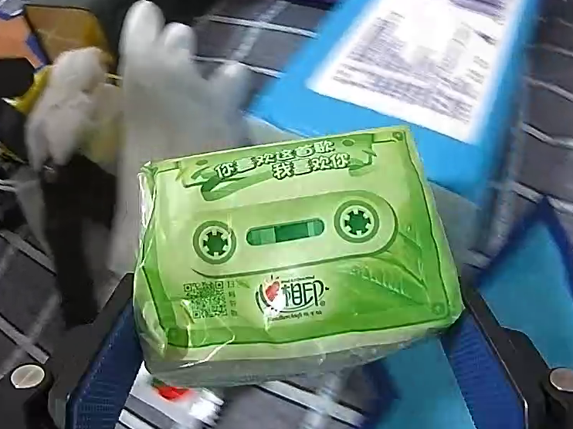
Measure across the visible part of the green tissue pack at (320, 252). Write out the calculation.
Real size ≈ 7.1 cm
Edges: (134, 283), (443, 233)
Size in the image = √((443 - 134)² + (283 - 233)²) = 313 px
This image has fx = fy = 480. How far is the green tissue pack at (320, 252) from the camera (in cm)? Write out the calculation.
Distance from the camera = focal length · real size / size in the image = 480 · 7.1 / 313 = 10.9 cm
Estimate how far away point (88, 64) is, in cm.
23.9
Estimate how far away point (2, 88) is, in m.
0.17
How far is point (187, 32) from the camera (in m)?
0.22
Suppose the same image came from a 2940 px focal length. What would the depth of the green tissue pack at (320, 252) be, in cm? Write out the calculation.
Distance from the camera = focal length · real size / size in the image = 2940 · 7.1 / 313 = 66.7 cm
